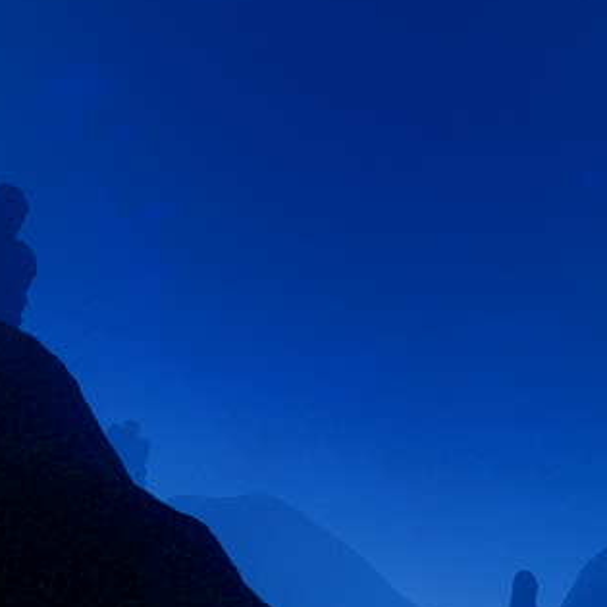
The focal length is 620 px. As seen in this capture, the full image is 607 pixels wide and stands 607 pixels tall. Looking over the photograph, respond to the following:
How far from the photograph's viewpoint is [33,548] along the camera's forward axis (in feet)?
68.3

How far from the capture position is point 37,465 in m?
27.9

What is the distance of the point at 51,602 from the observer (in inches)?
724

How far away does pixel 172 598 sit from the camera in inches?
948

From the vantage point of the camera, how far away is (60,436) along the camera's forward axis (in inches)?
1510

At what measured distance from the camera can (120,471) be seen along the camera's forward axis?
4329 cm

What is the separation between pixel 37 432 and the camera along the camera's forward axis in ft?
118

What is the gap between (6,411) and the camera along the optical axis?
34.9m

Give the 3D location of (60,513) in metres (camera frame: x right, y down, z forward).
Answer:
(-9.64, 8.48, 23.86)

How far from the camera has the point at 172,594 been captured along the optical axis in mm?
24346
